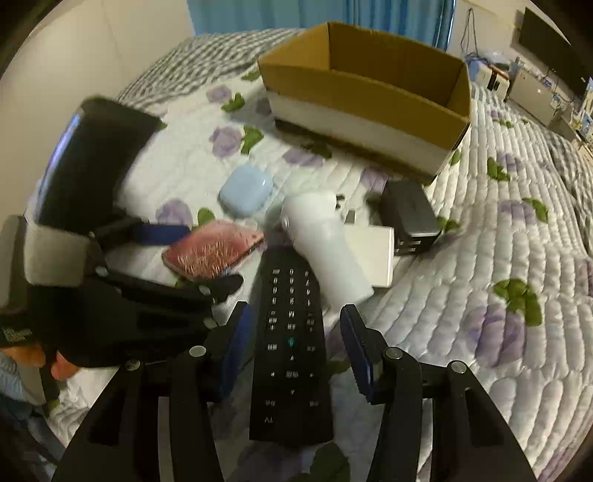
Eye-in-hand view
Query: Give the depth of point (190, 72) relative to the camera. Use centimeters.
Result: 27.6 cm
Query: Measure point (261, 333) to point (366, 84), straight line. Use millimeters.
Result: 210 mm
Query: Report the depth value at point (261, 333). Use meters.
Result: 0.130 m
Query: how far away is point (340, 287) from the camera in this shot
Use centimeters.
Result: 14.7 cm
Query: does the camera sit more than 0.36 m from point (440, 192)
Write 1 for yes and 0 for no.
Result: 0
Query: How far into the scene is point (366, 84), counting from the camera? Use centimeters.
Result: 15.3 cm
